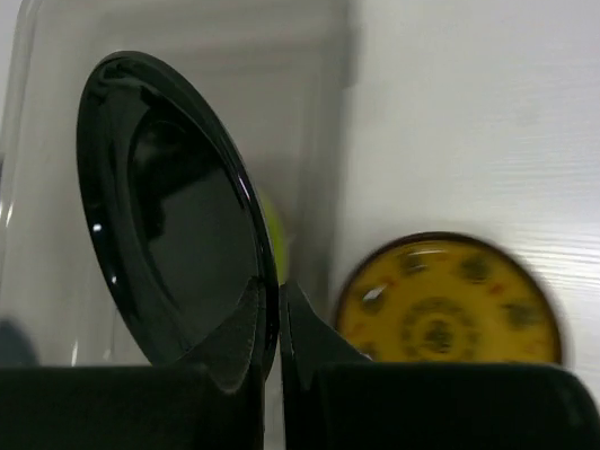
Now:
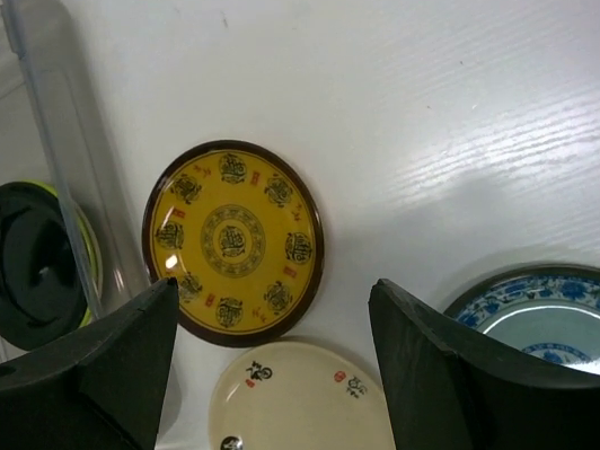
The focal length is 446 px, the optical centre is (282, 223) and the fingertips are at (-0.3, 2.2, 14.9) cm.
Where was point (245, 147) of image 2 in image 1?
[506, 259]
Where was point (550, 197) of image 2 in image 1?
out of view
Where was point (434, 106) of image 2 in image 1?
out of view
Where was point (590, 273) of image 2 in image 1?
out of view
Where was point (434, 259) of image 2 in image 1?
out of view
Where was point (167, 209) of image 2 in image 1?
[380, 273]
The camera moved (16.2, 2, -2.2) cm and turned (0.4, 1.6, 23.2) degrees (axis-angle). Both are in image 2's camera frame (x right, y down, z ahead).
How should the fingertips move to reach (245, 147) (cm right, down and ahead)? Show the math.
Same point in image 1: (506, 259)
Lens distortion: small
With the camera's turn undone = (506, 259) rotated by (-0.4, -1.6, -23.2) degrees = (488, 174)
Shift in x = 488 - 245 = 243 px
Pixels from centre = 488 - 282 = 206 px
Depth = (focal length * move right - pixels from centre * move ahead) / shift = (446 * 16.2 - 206 * (-2.2)) / 243 = (7225.2 - (-453.2)) / 243 = 7678.4 / 243 = 31.6 cm
Right of the camera = (x - centre x) * depth / focal length = (245 - 282) * 31.6 / 446 = -2.6 cm
Down from the camera = (y - centre y) * depth / focal length = (147 - 223) * 31.6 / 446 = -5.4 cm
From the fingertips = (right, down, depth) - fingertips = (-2.6, -5.4, 31.6) - (-0.3, 2.2, 14.9) = (-2.3, -7.6, 16.7) cm
If I closed now, would that point be between the fingertips? no
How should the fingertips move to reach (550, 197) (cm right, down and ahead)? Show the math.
Same point in image 1: out of view, so can't triangulate
Depth by eye ≈ 25.3 cm
Right of the camera ≈ 15.5 cm
Down from the camera ≈ -1.5 cm
From the fingertips = (right, down, depth) - fingertips = (15.5, -1.5, 25.3) - (-0.3, 2.2, 14.9) = (15.8, -3.7, 10.4) cm
If I closed now, would that point be between the fingertips? no
